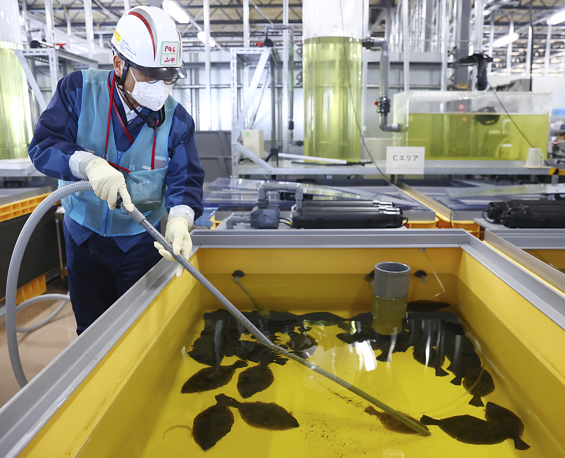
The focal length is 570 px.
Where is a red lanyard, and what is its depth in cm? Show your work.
Location: (123, 125)
Edge pixels: (108, 74), (151, 169)
Apparent size = √((151 - 108)² + (169 - 74)²) = 104 px
True size ≈ 38.0 cm
Depth = focal length · true size / apparent size = 570 · 38.0 / 104 = 208.3 cm
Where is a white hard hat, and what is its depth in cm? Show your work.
Location: (149, 43)
Edge pixels: (123, 15), (182, 77)
Apparent size = √((182 - 123)² + (77 - 15)²) = 86 px
True size ≈ 29.4 cm
Depth = focal length · true size / apparent size = 570 · 29.4 / 86 = 194.9 cm
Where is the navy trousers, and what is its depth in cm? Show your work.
Location: (102, 274)
Edge pixels: (70, 303), (152, 242)
Apparent size = √((152 - 70)² + (303 - 242)²) = 102 px
True size ≈ 39.4 cm
Depth = focal length · true size / apparent size = 570 · 39.4 / 102 = 220.2 cm
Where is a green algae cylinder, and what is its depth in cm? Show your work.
Location: (332, 96)
Edge pixels: (331, 37), (334, 158)
Apparent size = √((334 - 331)² + (158 - 37)²) = 121 px
True size ≈ 88.6 cm
Depth = focal length · true size / apparent size = 570 · 88.6 / 121 = 417.4 cm
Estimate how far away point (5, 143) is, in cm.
410.2
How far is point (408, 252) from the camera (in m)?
2.247
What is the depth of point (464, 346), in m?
1.932
